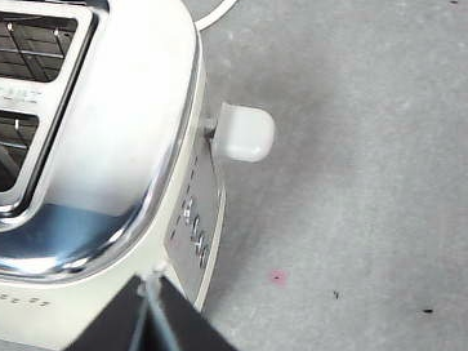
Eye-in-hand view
Project the fingertip-to-white lever knob @ (x=244, y=136) vector onto the approach axis: how long is it in mm? Digits only.
151
Relative to my fingertips, how far to the side is the white lever knob @ (x=244, y=136) in mm? Digits only. Positive means left.
-42
